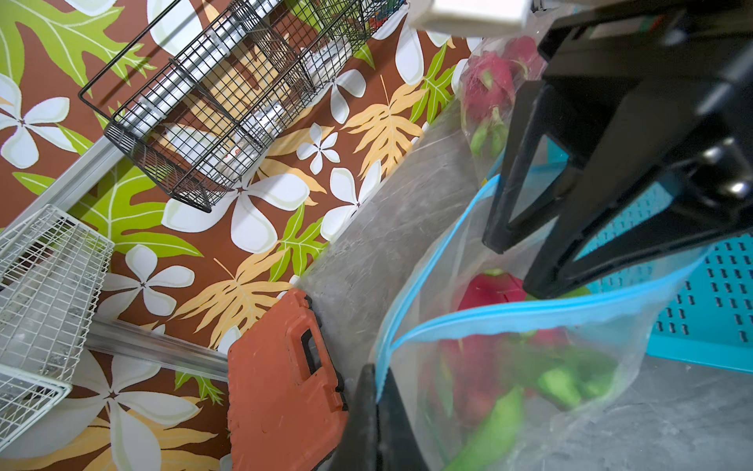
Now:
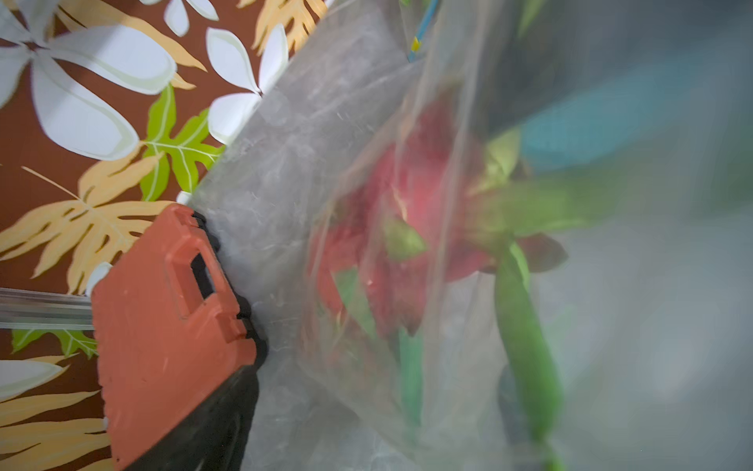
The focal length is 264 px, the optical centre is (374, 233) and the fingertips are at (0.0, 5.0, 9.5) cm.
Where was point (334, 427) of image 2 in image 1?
out of view
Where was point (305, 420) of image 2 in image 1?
out of view
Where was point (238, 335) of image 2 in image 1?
[338, 406]
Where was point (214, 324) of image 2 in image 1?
[321, 393]
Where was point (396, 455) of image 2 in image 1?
out of view
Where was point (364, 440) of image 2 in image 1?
out of view
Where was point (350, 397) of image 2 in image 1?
out of view
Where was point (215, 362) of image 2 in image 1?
[321, 427]
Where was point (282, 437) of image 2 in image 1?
out of view
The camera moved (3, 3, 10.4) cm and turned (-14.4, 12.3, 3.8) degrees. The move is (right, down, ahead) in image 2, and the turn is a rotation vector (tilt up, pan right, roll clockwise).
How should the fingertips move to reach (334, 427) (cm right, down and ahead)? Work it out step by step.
In image 1: out of view, so can't triangulate
Depth by eye ~ 27.0 cm
Right of the camera ~ -4.2 cm
Down from the camera ~ 18.6 cm
Offset = (right, down, depth) - fingertips = (-4.2, 18.6, 27.0) - (0.0, 5.0, 9.5) = (-4.2, 13.6, 17.5) cm
Between the fingers? no
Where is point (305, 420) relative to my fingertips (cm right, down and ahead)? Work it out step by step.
In image 1: out of view, so can't triangulate
Depth by eye ~ 28.2 cm
Right of the camera ~ -7.4 cm
Down from the camera ~ 18.8 cm
Offset = (right, down, depth) - fingertips = (-7.4, 18.8, 28.2) - (0.0, 5.0, 9.5) = (-7.4, 13.8, 18.7) cm
Between the fingers? no
